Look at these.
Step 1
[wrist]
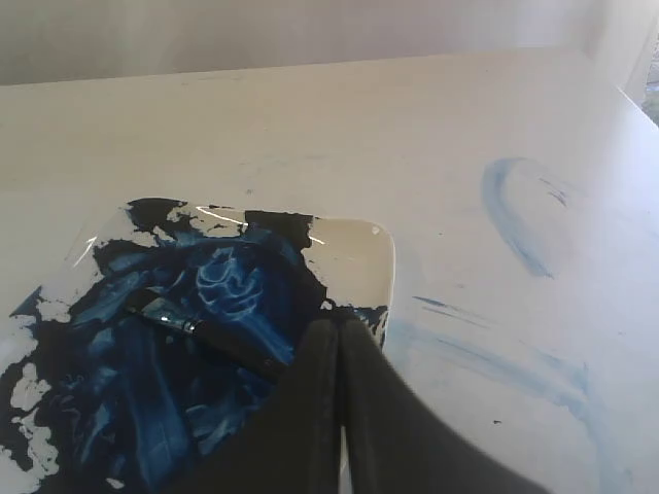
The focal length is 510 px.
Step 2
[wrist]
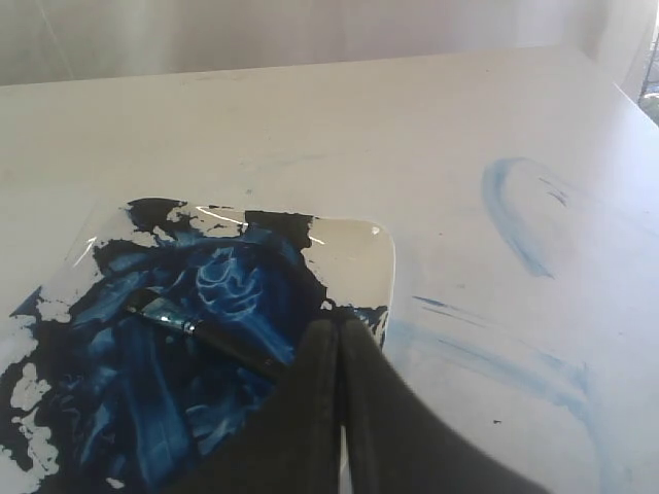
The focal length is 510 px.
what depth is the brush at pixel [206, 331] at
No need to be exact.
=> 0.31 m
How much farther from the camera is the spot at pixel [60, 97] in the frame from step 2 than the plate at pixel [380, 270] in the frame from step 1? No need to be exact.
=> 0.37 m
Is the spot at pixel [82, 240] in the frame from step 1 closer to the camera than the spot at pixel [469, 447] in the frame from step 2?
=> no
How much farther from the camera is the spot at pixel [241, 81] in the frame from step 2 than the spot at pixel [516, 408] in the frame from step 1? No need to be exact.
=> 0.42 m
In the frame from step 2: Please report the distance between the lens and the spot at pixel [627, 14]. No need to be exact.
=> 0.70 m
